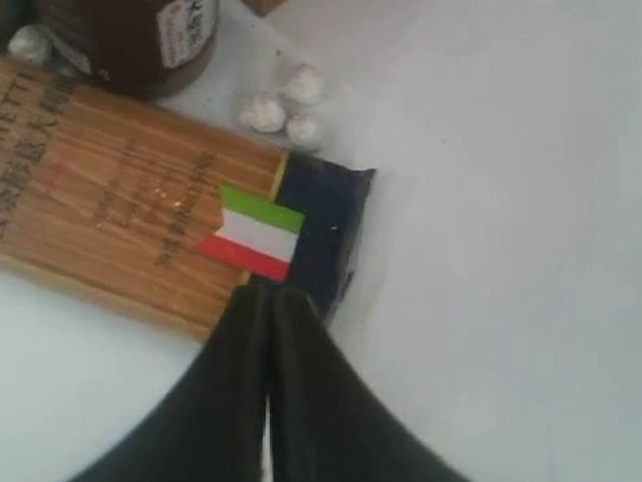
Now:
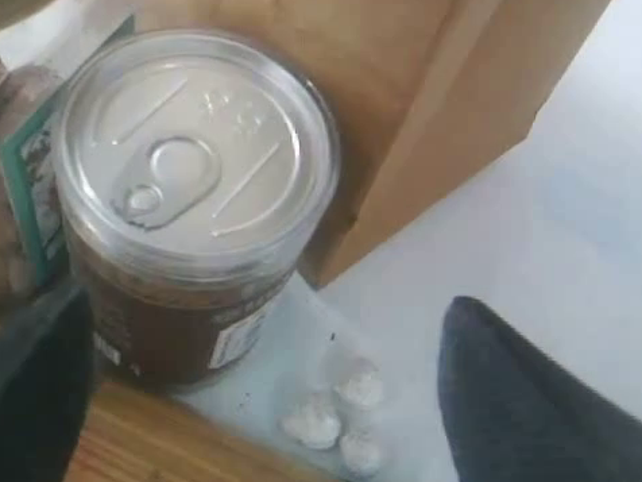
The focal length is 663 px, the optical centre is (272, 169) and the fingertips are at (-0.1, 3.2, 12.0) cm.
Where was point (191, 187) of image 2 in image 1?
out of view
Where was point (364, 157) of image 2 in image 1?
out of view
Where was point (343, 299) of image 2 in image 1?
[287, 25]
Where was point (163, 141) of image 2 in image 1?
out of view
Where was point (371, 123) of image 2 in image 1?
out of view
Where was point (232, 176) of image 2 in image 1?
out of view
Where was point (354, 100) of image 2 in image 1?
out of view
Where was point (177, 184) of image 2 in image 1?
out of view
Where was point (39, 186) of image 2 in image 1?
out of view
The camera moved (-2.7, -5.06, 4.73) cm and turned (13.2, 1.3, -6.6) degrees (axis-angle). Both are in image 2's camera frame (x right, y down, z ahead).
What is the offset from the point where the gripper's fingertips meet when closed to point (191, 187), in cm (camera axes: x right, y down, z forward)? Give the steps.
Same point in image 1: out of view, so can't triangulate
Depth by eye ~ 15.6 cm
Right of the camera = (x - centre x) * depth / focal length = (191 - 272) * 15.6 / 663 = -1.9 cm
Down from the camera = (y - centre y) * depth / focal length = (187 - 169) * 15.6 / 663 = 0.4 cm
From the fingertips = (right, down, depth) - fingertips = (-1.9, 0.4, 15.6) - (-0.1, 3.2, 12.0) = (-1.8, -2.8, 3.6) cm
Between the fingers? no
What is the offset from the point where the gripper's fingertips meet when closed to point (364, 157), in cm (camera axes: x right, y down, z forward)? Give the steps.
Same point in image 1: out of view, so can't triangulate
Depth by eye ~ 21.2 cm
Right of the camera = (x - centre x) * depth / focal length = (364 - 272) * 21.2 / 663 = 2.9 cm
Down from the camera = (y - centre y) * depth / focal length = (157 - 169) * 21.2 / 663 = -0.4 cm
From the fingertips = (right, down, depth) - fingertips = (2.9, -0.4, 21.2) - (-0.1, 3.2, 12.0) = (3.0, -3.6, 9.2) cm
Between the fingers? no
